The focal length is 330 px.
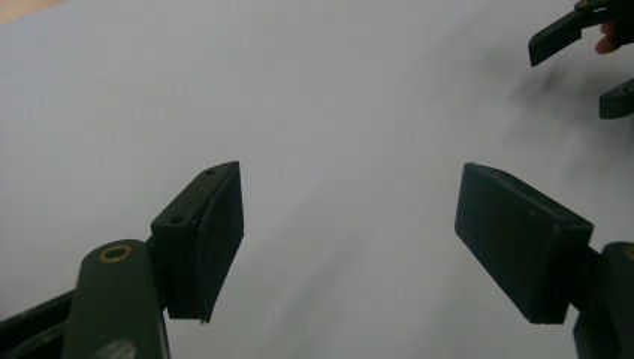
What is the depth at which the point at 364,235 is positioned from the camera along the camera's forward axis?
0.633 feet

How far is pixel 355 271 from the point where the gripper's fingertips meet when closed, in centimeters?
8.5

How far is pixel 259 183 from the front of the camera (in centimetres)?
20.7

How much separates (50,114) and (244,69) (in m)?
0.14

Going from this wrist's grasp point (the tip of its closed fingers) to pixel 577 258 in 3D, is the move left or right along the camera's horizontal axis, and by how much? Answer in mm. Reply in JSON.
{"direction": "right", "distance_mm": 45}

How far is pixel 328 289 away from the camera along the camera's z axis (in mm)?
174

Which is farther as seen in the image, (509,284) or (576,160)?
(576,160)

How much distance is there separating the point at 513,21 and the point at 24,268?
1.512ft

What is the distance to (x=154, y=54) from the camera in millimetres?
267

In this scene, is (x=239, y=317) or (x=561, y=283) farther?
(x=239, y=317)

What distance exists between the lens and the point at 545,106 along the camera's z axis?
0.28 m

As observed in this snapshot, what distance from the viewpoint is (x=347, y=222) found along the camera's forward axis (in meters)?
0.20

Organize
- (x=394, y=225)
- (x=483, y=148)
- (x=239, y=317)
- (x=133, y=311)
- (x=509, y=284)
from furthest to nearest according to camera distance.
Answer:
(x=483, y=148) → (x=394, y=225) → (x=239, y=317) → (x=509, y=284) → (x=133, y=311)

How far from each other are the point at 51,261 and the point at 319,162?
0.525 ft

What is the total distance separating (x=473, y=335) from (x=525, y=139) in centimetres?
16.2

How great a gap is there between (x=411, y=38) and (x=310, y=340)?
284mm

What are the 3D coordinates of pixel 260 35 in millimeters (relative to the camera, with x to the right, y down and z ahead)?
(-51, -132, 295)

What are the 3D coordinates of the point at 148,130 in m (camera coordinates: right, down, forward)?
(-0.116, -0.034, 0.223)

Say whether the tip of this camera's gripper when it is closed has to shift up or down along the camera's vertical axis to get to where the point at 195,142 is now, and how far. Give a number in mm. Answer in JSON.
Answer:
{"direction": "up", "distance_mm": 27}

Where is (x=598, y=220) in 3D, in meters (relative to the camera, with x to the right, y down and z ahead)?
(0.187, 0.027, 0.214)

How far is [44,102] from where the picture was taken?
0.23m

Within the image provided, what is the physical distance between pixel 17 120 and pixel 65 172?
0.06 m

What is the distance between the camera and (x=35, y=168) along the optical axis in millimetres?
199

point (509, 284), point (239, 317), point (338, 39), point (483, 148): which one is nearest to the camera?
point (509, 284)

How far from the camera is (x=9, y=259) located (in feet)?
0.55

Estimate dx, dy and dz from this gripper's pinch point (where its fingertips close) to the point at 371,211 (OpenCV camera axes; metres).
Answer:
(0.024, 0.018, 0.091)
